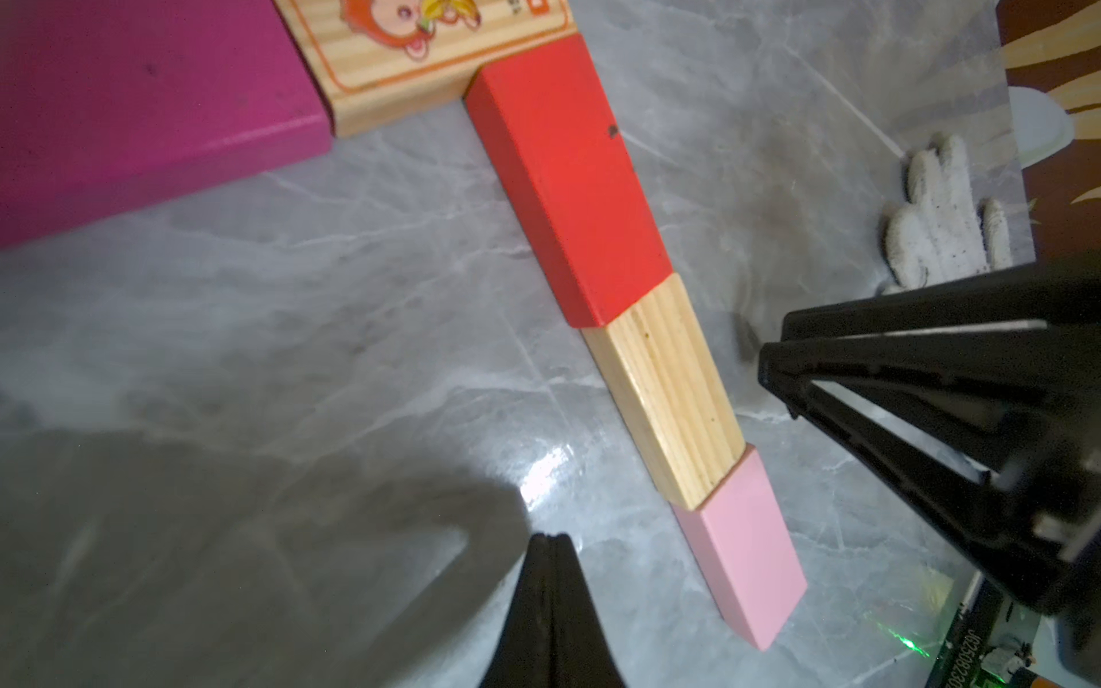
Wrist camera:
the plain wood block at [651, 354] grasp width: 31mm.
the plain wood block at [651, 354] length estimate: 59mm.
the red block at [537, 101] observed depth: 88mm.
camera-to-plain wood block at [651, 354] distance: 105mm.
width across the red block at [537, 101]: 32mm.
